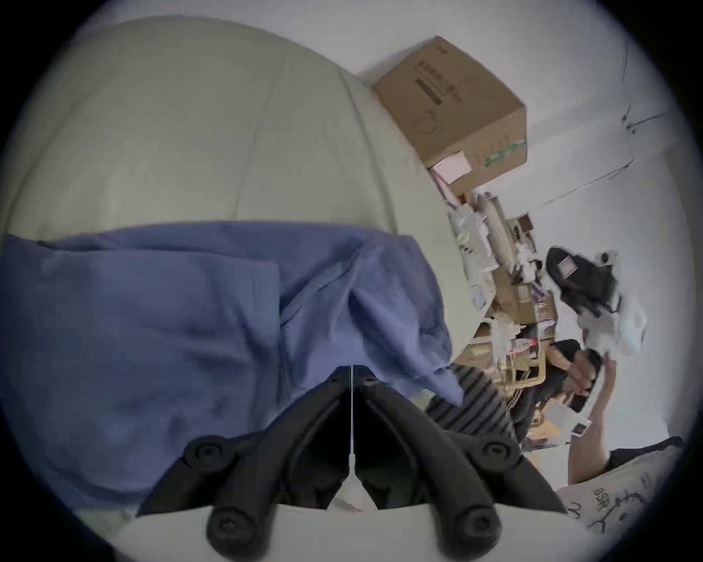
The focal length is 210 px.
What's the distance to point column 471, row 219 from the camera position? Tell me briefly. The range from the camera to point column 471, row 219 is 0.732 meters.
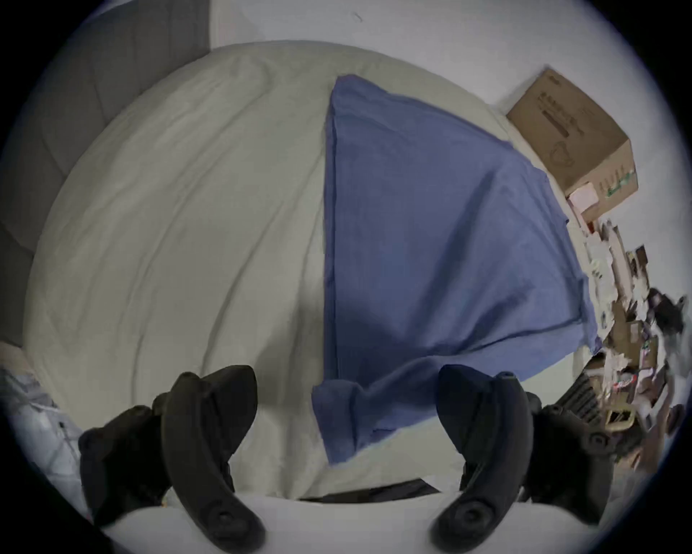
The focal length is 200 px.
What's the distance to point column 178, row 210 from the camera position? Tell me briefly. The range from the camera to point column 178, row 210 is 0.117 meters.
